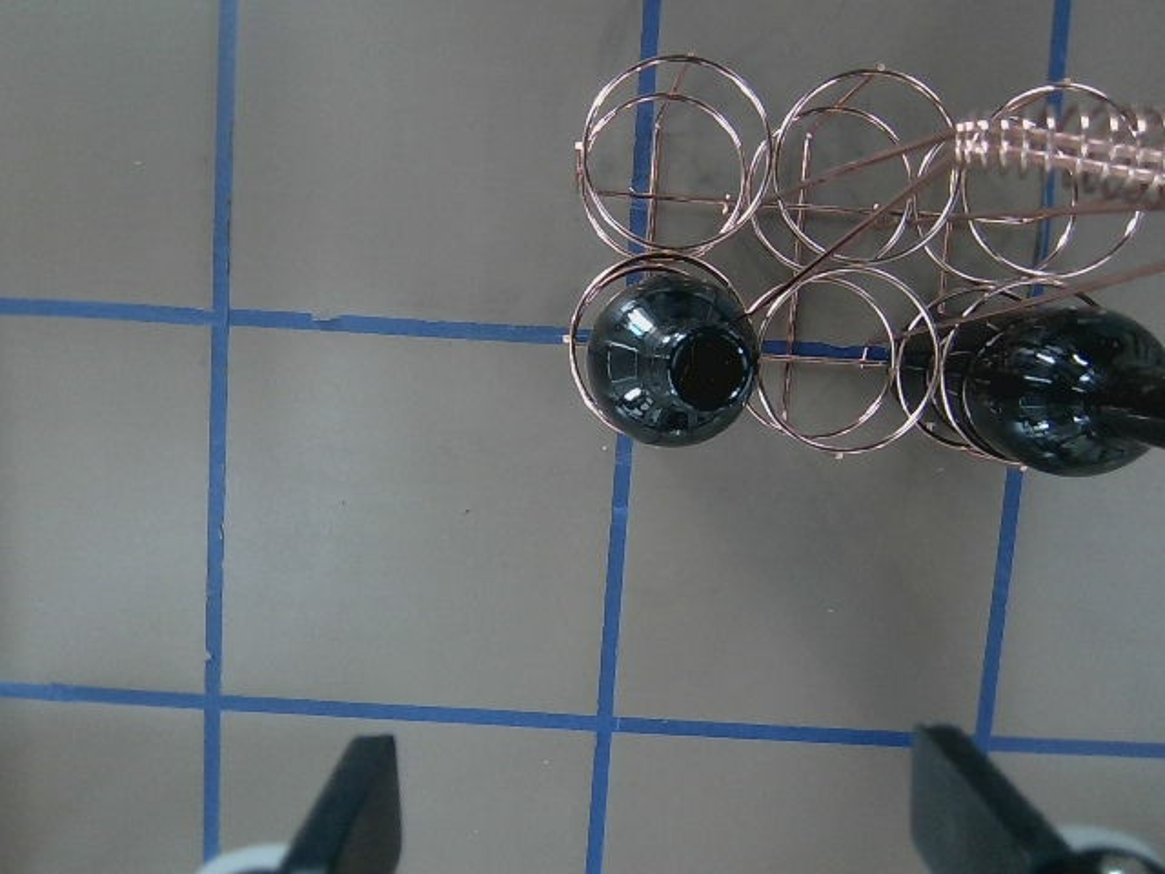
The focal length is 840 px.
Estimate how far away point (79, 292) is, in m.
0.497
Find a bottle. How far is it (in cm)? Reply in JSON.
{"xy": [674, 354], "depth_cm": 24.8}
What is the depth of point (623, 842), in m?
0.537
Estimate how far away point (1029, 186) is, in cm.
49.6
